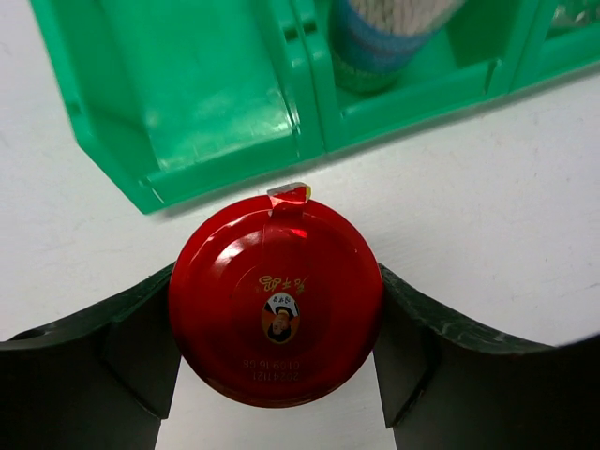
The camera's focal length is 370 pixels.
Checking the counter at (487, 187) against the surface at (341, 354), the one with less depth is the surface at (341, 354).
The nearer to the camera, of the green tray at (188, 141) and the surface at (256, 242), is the surface at (256, 242).
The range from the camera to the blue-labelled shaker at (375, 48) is 7.3 inches.
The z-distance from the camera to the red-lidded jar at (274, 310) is 4.2 inches.
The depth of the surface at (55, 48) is 7.0 inches.
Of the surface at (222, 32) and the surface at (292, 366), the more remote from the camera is the surface at (222, 32).
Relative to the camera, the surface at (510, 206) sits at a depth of 10.4 inches.
